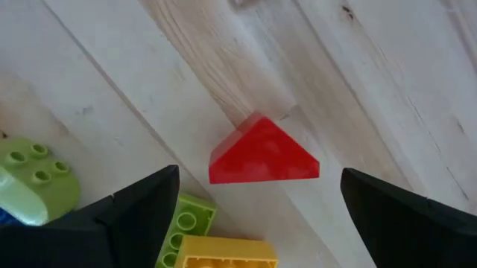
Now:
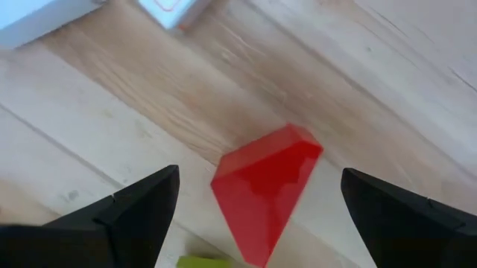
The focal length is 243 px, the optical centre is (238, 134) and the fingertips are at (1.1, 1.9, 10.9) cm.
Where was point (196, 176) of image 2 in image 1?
[210, 125]
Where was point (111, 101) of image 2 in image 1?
[159, 38]
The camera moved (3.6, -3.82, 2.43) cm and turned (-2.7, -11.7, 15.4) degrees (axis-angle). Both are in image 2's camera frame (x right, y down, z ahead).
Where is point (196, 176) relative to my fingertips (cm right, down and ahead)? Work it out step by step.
In image 1: (210, 125)
Lens distortion: small
Without the rotation = (210, 125) rotated by (2.7, 11.7, -15.4) degrees = (256, 115)
Parallax in y = 115 - 176 = -61 px
Pixels from centre = 115 - 134 = -19 px
Depth = (focal length * move down - pixels from centre * move ahead) / parallax = (243 * (-3.82) - (-19) * 2.43) / (-61) = (-928.26 - (-46.17)) / (-61) = -882.09 / (-61) = 14.5 cm
Right of the camera = (x - centre x) * depth / focal length = (196 - 238) * 14.5 / 243 = -2.5 cm
Down from the camera = (y - centre y) * depth / focal length = (176 - 134) * 14.5 / 243 = 2.5 cm
Offset = (right, down, depth) - fingertips = (-2.5, 2.5, 14.5) - (1.1, 1.9, 10.9) = (-3.6, 0.6, 3.6) cm
Between the fingers? no
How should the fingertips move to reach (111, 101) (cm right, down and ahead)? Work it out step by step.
In image 1: (159, 38)
Lens distortion: small
Without the rotation = (159, 38) rotated by (2.7, 11.7, -15.4) degrees = (187, 47)
Parallax in x = 187 - 111 = 76 px
Pixels from centre = 187 - 238 = -51 px
Depth = (focal length * move right - pixels from centre * move ahead) / parallax = (243 * 3.6 - (-51) * 2.43) / 76 = (874.8 - (-123.93)) / 76 = 998.73 / 76 = 13.1 cm
Right of the camera = (x - centre x) * depth / focal length = (111 - 238) * 13.1 / 243 = -6.8 cm
Down from the camera = (y - centre y) * depth / focal length = (101 - 134) * 13.1 / 243 = -1.8 cm
Offset = (right, down, depth) - fingertips = (-6.8, -1.8, 13.1) - (1.1, 1.9, 10.9) = (-7.9, -3.7, 2.2) cm
Between the fingers? no
